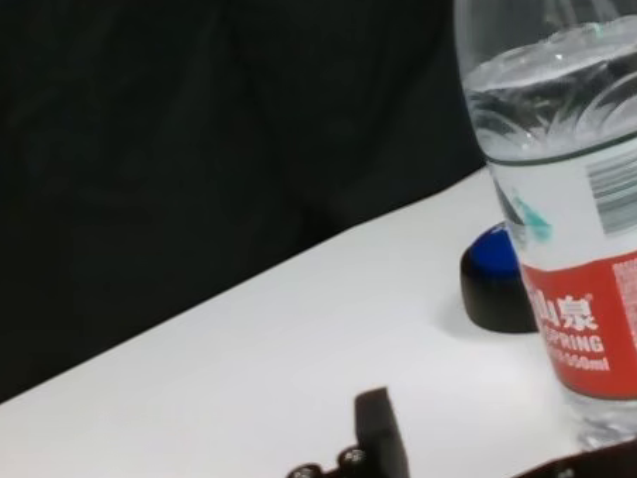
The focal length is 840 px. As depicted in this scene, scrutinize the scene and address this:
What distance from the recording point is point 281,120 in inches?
24.97

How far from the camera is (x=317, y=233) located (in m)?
0.675

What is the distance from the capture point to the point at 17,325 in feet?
1.892

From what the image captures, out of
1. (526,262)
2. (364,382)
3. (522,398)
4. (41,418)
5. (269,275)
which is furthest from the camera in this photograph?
(269,275)

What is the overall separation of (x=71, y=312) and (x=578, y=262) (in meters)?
0.409

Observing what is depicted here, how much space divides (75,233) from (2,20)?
142 millimetres

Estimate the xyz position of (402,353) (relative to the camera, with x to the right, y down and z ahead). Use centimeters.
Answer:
(4.5, 6.1, 44.9)

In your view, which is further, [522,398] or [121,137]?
[121,137]

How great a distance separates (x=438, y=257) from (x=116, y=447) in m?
0.226

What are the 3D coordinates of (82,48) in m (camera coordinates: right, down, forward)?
(-0.149, -0.121, 0.544)

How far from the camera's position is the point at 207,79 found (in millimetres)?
595

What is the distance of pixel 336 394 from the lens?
1.430 ft

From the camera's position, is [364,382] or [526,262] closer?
[526,262]

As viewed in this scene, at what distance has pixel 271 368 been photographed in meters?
0.490

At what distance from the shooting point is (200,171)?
0.605 m

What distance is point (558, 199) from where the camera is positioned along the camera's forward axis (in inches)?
10.33

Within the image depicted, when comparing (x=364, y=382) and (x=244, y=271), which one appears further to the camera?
(x=244, y=271)

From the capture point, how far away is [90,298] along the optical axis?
23.35 inches

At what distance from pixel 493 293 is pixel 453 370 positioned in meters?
0.043

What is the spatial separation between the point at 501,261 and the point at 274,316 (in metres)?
0.185

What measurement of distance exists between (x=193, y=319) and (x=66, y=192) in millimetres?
124

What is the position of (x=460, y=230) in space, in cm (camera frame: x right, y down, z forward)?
(9.7, -0.6, 57.5)

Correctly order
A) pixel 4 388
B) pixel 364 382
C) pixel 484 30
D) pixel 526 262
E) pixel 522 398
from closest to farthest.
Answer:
1. pixel 484 30
2. pixel 526 262
3. pixel 522 398
4. pixel 364 382
5. pixel 4 388
